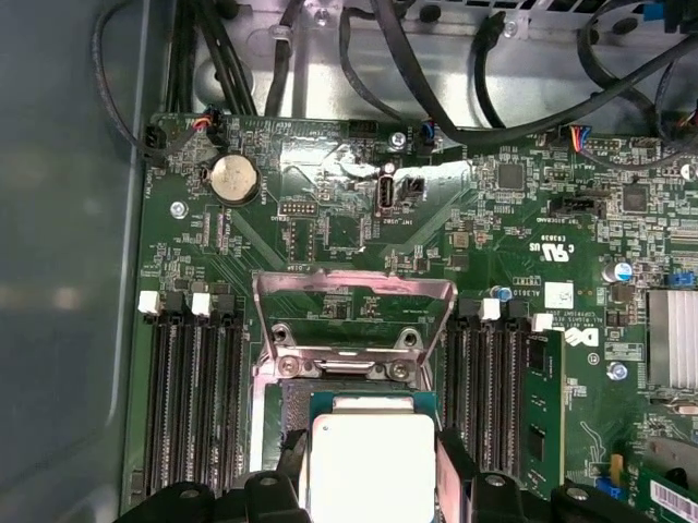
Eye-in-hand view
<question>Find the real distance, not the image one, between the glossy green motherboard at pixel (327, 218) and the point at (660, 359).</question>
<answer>0.157 meters</answer>
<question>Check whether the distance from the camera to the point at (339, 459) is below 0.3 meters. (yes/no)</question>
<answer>Yes</answer>
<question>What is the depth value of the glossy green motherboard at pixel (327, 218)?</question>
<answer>0.192 meters</answer>
